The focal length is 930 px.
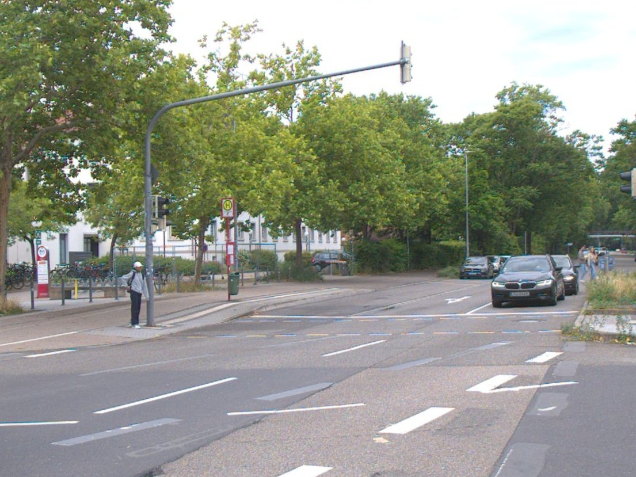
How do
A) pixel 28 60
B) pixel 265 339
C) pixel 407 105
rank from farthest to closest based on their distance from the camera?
pixel 407 105 → pixel 28 60 → pixel 265 339

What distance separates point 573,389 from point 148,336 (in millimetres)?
13244

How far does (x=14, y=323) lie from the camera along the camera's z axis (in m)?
23.9

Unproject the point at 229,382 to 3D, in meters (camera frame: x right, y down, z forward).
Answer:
(-1.16, 1.81, 12.15)

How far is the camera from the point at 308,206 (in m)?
47.2

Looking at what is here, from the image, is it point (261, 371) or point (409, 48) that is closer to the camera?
point (261, 371)

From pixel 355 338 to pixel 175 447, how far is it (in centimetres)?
1146

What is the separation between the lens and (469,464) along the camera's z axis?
6942 mm

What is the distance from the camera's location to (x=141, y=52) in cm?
2313

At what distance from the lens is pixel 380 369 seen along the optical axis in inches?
517

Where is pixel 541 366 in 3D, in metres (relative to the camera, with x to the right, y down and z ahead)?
(3.07, 1.68, 12.94)

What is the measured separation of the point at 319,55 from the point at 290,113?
3.81 meters

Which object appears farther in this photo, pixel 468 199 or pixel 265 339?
pixel 468 199

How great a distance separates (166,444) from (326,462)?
64.4 inches

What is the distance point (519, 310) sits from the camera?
85.5ft

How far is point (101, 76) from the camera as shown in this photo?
24908 mm

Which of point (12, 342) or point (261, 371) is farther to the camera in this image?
point (12, 342)

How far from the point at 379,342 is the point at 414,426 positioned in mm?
9145

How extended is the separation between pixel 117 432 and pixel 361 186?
4148 cm

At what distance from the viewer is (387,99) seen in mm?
76824

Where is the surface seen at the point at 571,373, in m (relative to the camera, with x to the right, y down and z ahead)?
(3.28, 1.67, 12.20)

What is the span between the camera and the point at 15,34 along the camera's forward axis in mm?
22177

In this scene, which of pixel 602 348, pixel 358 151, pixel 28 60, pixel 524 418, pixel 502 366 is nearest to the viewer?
pixel 524 418
